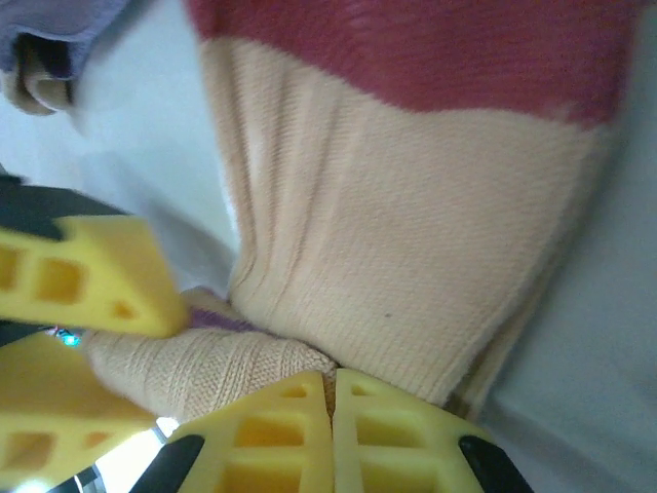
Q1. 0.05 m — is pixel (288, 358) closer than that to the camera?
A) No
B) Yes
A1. A) No

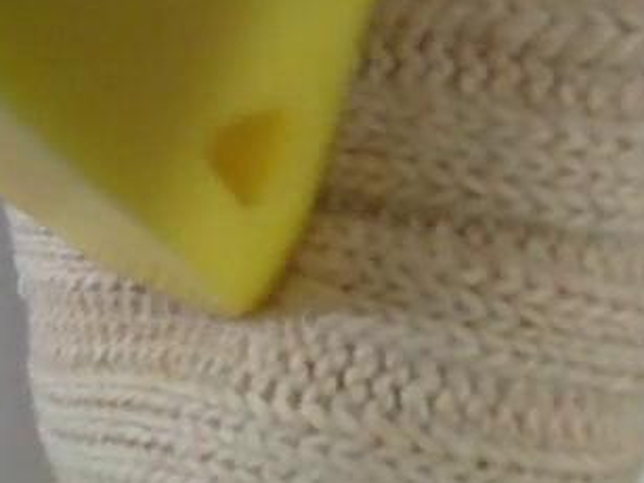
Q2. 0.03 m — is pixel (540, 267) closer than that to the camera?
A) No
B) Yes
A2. A) No

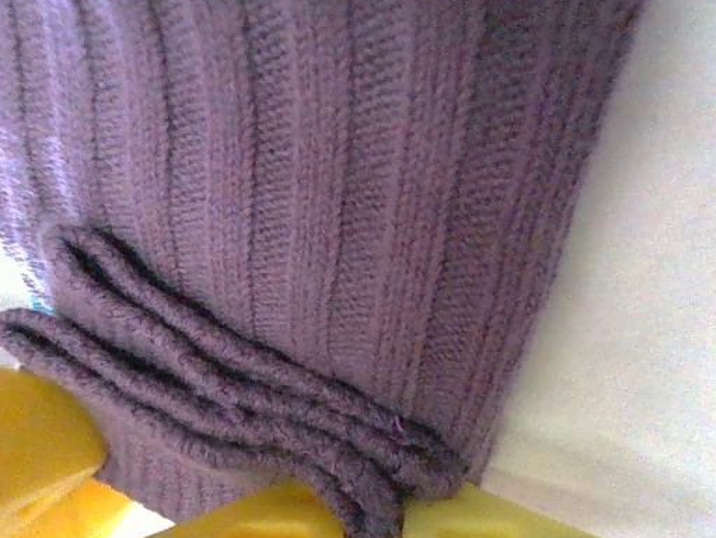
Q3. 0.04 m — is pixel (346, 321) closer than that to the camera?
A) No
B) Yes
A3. A) No

